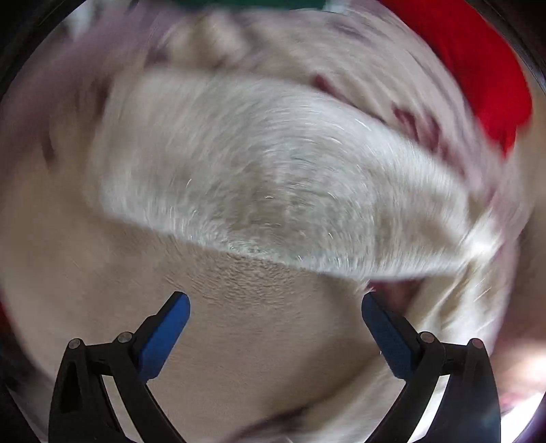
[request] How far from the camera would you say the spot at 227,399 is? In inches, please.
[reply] It's about 6.8 inches away.
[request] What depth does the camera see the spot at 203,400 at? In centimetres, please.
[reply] I'd say 16.5 centimetres.
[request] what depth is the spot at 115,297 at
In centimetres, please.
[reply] I'd say 14.8 centimetres.
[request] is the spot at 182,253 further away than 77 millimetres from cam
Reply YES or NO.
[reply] YES
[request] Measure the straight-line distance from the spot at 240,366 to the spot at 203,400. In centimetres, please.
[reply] I'd say 6.9 centimetres.
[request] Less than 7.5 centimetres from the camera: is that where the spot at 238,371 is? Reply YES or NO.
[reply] NO
